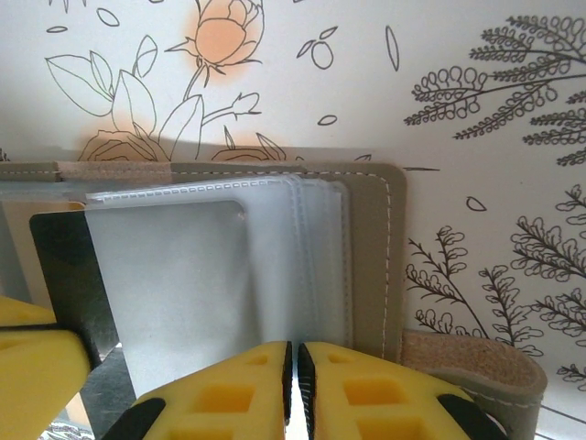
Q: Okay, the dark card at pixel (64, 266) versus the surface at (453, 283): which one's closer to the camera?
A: The surface at (453, 283), I think.
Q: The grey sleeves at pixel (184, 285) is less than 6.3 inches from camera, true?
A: yes
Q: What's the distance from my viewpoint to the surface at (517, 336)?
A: I'd estimate 3.1 inches.
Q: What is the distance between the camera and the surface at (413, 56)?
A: The depth is 2.8 inches.
